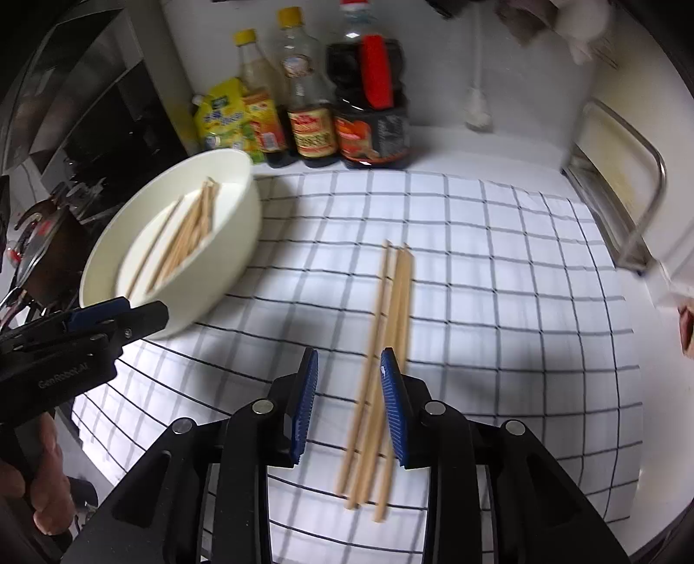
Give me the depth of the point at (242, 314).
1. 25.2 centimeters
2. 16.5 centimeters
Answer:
1
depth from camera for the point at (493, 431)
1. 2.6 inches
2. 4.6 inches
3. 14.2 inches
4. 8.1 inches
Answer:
1
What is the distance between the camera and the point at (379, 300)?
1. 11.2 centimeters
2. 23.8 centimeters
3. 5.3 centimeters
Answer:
2
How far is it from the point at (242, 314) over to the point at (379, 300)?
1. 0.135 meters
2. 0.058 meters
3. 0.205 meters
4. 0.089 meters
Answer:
1
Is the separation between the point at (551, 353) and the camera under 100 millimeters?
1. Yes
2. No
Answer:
2
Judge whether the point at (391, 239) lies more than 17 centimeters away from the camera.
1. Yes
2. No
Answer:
1
